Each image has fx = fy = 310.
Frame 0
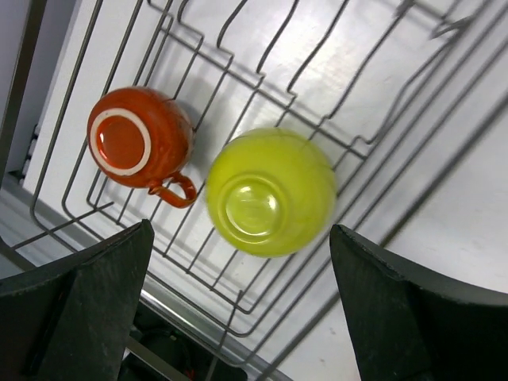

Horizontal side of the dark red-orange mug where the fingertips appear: right
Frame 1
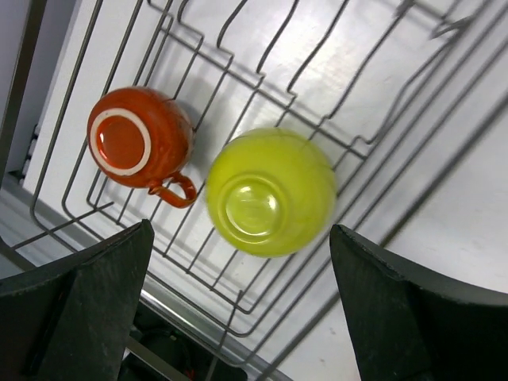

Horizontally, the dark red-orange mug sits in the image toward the left.
